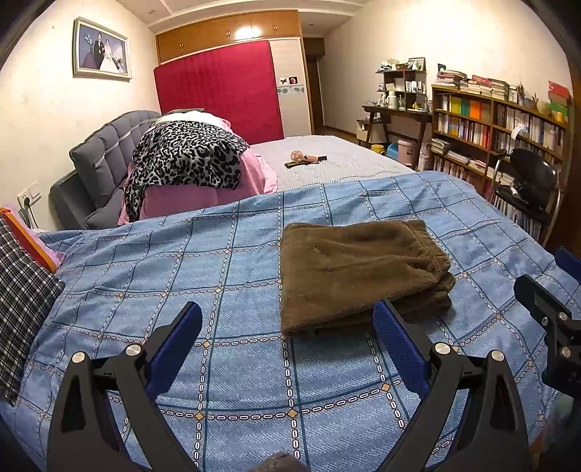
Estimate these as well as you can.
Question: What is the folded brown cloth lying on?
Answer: The folded brown cloth is lying on the blue checked bedspread.

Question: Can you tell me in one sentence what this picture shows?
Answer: It shows a lived-in room seen over a blue checked bedspread with a folded brown cloth on it, with black gripper parts along the near edge.

Question: Report the depth value at pixel x=385, y=113. Use a full sentence.
Answer: The z-distance from the camera to pixel x=385, y=113 is 252.8 cm.

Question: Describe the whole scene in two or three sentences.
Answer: A blue checked bedspread fills the front of the view, with a folded brown cloth lying on it and black gripper parts at the bottom and right edges. Behind it are a grey sofa piled with cloths, a pale covered surface with a few small items on it, and a red panel at the back. Bookshelves full of books and a dark chair stand on the right, and a framed picture hangs on the left wall.

